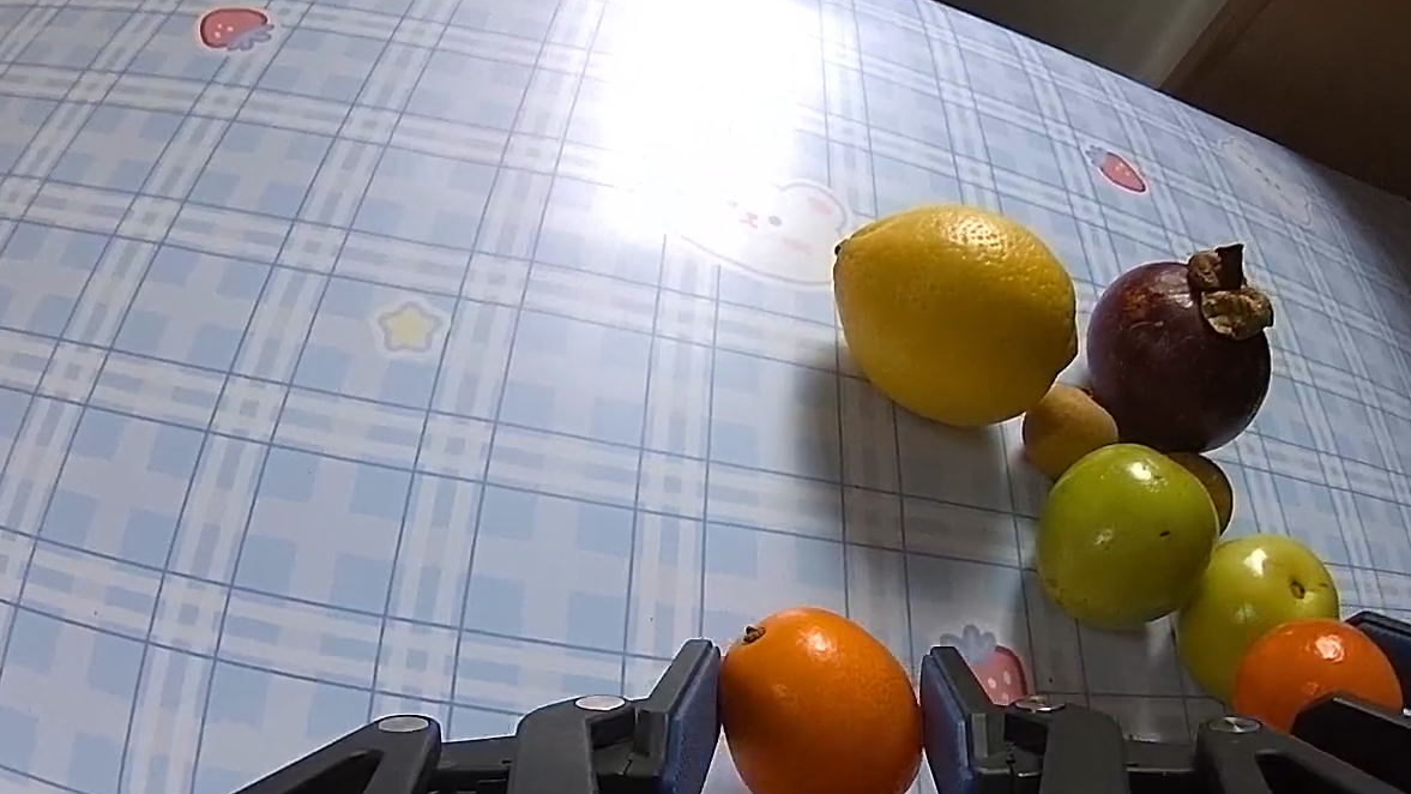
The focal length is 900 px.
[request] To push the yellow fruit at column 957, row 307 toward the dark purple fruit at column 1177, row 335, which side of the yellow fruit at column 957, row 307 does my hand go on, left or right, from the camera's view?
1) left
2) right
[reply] 1
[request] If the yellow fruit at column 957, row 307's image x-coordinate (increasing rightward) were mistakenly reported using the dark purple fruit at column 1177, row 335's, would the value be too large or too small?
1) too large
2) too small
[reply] 1
